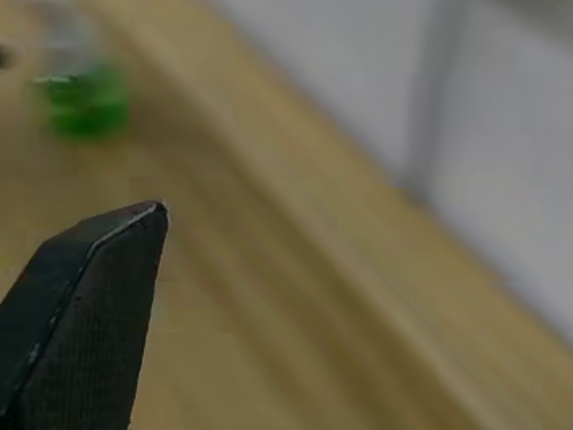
1. Would you say the surface at [102, 403] is behind the surface at [280, 36], depth-wise, from the camera's view? (yes/no)
no
2. Would the surface at [291, 337] be more than 50 centimetres from the camera in this shot? (yes/no)
no
3. Say whether the surface at [336, 164] sits closer to the lens than the surface at [312, 298] does. (yes/no)
no
